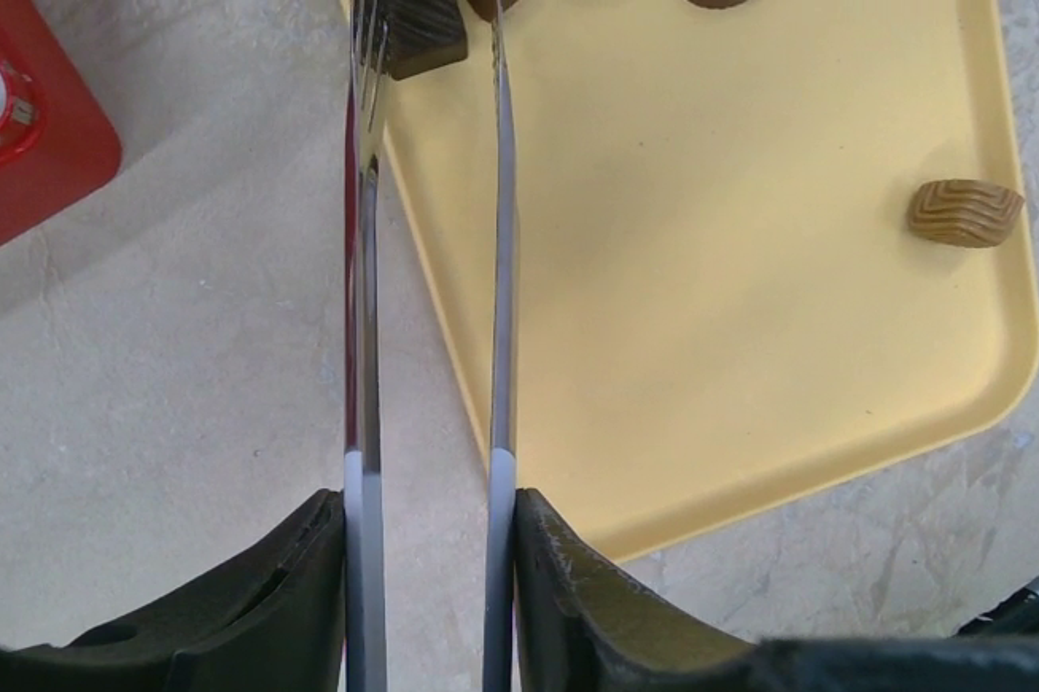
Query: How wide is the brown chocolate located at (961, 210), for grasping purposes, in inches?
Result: I'd say 0.9 inches.
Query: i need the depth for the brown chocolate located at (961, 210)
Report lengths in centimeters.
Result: Depth: 23.5 centimeters.
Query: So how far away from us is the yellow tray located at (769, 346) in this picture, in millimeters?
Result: That's 258 millimeters.
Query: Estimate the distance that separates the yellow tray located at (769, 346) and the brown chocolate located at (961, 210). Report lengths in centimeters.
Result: roughly 7.7 centimeters
